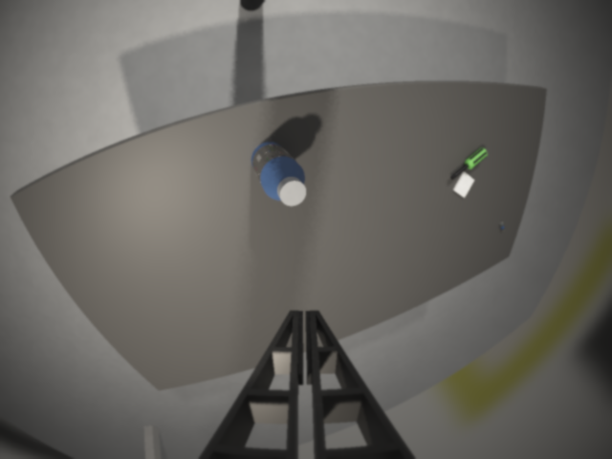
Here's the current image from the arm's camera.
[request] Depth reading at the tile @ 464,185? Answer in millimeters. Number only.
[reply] 576
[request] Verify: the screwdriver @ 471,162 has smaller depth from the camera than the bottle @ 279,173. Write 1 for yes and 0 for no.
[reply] 0
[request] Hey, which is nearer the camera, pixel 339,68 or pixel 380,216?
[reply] pixel 380,216
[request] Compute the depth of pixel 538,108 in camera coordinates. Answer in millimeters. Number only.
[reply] 548
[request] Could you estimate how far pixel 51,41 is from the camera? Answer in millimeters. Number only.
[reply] 599
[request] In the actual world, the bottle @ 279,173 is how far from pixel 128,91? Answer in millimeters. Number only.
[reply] 972
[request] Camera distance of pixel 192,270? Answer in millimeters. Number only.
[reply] 469
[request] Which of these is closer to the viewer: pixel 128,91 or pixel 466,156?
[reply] pixel 466,156
